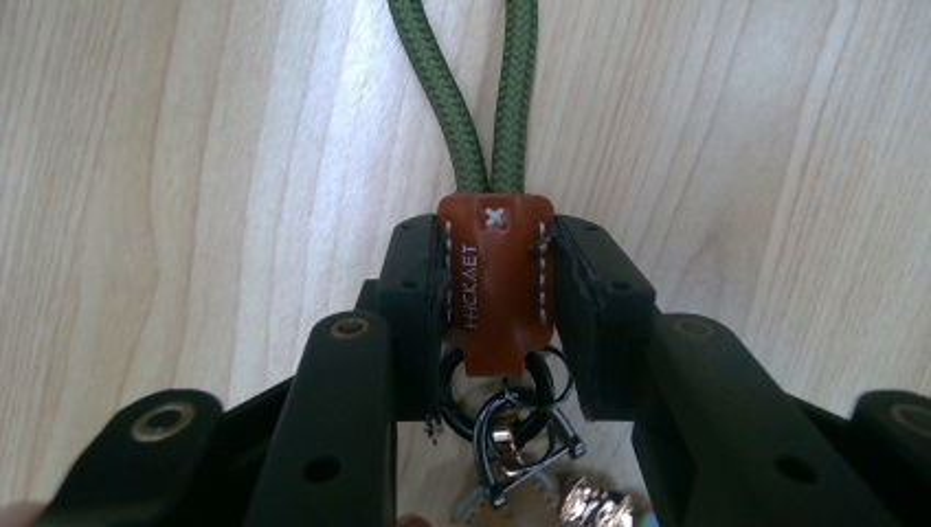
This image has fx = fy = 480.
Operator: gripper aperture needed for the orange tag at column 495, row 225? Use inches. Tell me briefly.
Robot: The orange tag at column 495, row 225 has a width of 0.8 inches.
